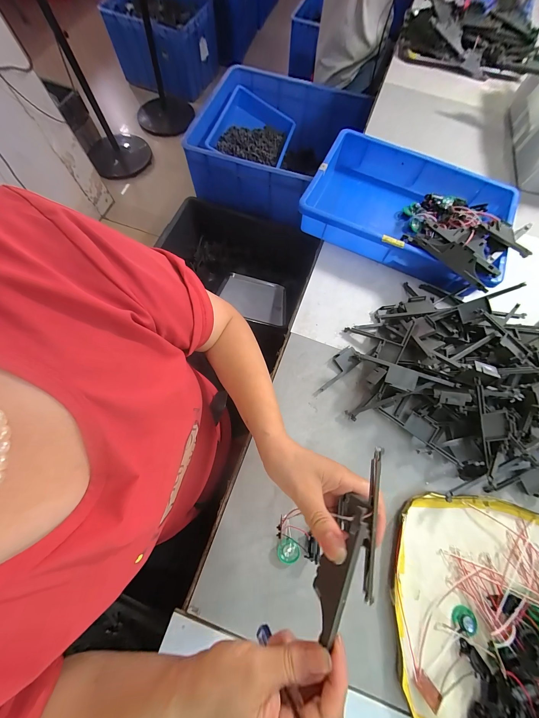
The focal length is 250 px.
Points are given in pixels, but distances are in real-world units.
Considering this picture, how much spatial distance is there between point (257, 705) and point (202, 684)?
45mm

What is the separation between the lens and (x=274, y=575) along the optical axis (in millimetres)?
314

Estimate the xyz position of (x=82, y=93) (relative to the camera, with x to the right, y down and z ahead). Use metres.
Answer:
(-1.087, -1.541, 1.425)

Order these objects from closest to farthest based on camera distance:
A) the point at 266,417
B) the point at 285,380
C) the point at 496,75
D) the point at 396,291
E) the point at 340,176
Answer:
the point at 266,417 < the point at 285,380 < the point at 396,291 < the point at 340,176 < the point at 496,75

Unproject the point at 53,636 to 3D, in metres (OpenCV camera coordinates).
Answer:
(-0.156, 0.201, 0.178)

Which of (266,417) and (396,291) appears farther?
(396,291)

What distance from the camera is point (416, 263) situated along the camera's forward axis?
44.0 centimetres

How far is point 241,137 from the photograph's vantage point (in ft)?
2.858

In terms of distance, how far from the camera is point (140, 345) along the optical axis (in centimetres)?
21.3

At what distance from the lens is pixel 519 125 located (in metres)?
0.610

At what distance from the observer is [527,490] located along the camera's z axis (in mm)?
354

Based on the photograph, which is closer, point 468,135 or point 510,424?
point 510,424

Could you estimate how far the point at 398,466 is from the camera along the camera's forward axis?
0.365 metres

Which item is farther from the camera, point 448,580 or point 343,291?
point 343,291

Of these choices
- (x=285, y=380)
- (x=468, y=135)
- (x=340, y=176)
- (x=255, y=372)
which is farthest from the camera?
(x=468, y=135)

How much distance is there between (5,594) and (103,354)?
0.153 meters

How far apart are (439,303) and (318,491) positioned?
0.375 meters

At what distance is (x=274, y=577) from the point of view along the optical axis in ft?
1.028

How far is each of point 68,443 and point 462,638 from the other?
0.485m

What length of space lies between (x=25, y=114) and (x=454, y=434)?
1.754 metres

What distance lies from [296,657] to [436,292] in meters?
0.528

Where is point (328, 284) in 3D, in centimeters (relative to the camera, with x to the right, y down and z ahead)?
(11.1, -14.2, 46.6)

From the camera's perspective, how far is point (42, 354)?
6.19 inches
